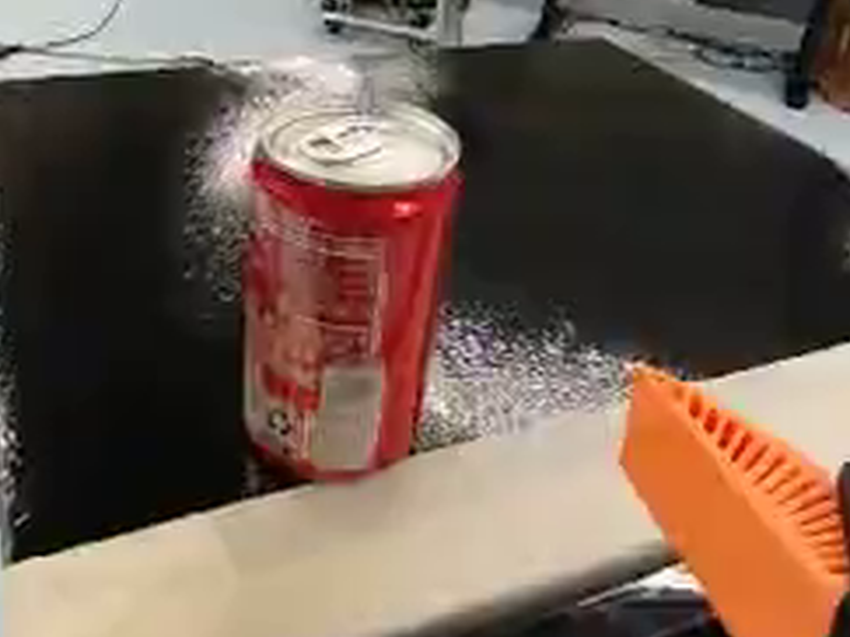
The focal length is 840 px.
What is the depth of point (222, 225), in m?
0.389
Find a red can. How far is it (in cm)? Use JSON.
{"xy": [351, 225], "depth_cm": 20.9}
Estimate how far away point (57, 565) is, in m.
0.224
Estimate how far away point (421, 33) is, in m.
3.008
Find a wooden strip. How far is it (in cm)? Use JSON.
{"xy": [155, 621], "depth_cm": 21.1}
